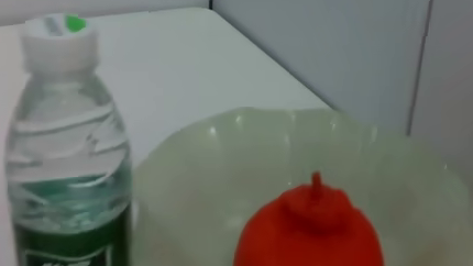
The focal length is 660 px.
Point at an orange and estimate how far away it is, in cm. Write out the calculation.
Location: (309, 256)
Edges: (233, 265), (375, 232)
Span in the image = √((375 - 233)² + (265 - 232)²) = 146 px
Physical span ≈ 8.4 cm
Distance from the camera = focal length × physical span / span in the image = 660 × 8.4 / 146 = 38.0 cm
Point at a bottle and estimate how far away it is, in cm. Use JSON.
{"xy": [69, 196], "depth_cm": 31.6}
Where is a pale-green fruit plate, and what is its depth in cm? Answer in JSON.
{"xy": [432, 203], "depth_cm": 43.9}
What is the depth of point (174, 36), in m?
0.753
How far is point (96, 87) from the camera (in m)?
0.322
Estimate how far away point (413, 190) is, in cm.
45.8
